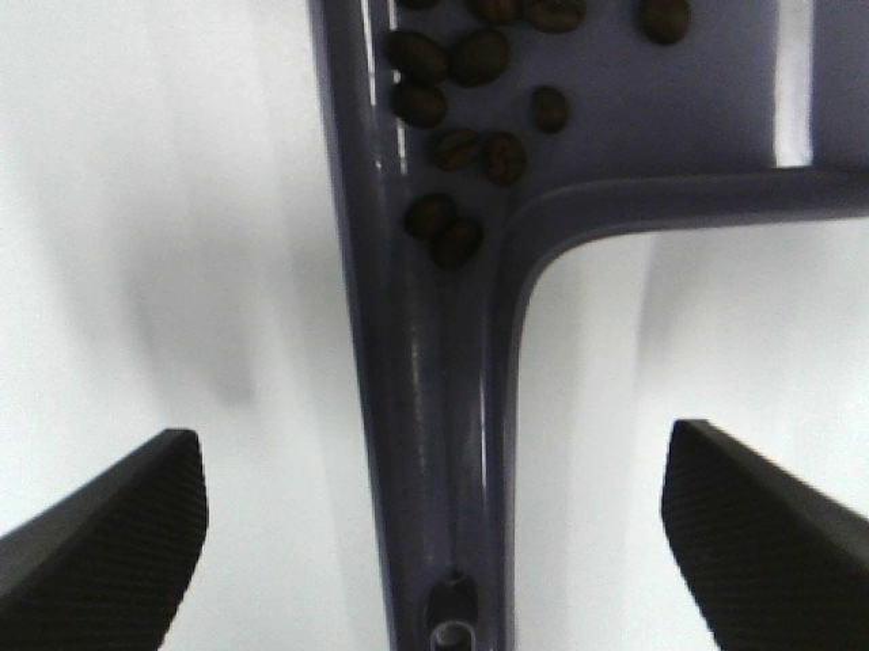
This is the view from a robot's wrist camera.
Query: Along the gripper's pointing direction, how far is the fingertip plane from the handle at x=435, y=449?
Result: Roughly 4.0 cm ahead of the tips.
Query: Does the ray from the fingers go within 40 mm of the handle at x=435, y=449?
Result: Yes
